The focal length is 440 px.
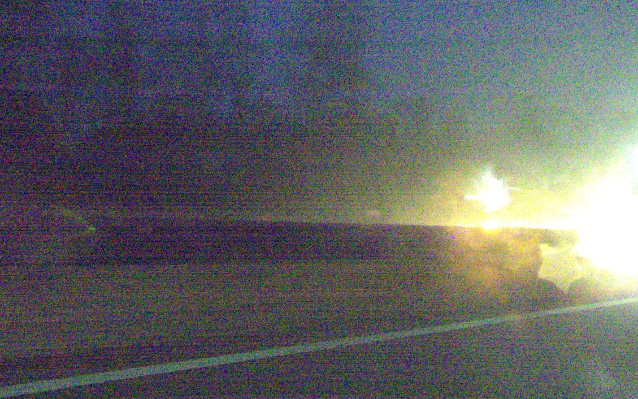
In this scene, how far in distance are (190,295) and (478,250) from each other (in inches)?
254

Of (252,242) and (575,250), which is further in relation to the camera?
(575,250)

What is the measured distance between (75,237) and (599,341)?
749cm

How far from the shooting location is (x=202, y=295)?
5.99 metres

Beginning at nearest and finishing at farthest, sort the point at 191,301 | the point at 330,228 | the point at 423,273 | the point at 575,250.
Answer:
the point at 191,301
the point at 423,273
the point at 330,228
the point at 575,250

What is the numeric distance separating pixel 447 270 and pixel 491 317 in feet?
4.82

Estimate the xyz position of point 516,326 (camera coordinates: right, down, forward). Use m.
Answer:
(2.98, 1.84, 6.68)

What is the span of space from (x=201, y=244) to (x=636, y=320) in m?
7.26

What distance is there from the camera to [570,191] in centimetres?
4200

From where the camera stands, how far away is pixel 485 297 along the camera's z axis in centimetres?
901

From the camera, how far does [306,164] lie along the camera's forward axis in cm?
5466

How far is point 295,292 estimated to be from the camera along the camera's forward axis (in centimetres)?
674

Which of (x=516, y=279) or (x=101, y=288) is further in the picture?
(x=516, y=279)

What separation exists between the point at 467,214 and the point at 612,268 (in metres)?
24.2

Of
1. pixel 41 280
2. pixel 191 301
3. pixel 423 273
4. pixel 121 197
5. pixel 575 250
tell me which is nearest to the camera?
pixel 41 280

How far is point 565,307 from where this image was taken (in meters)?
8.38

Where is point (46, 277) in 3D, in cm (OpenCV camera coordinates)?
(-316, 86, 497)

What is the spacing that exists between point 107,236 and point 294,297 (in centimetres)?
301

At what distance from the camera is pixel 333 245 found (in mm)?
8302

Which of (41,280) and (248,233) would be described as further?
(248,233)

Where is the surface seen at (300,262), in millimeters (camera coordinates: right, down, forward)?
(-302, 956, 6841)

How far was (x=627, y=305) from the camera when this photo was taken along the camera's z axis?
878 cm

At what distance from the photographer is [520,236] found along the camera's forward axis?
1229 centimetres
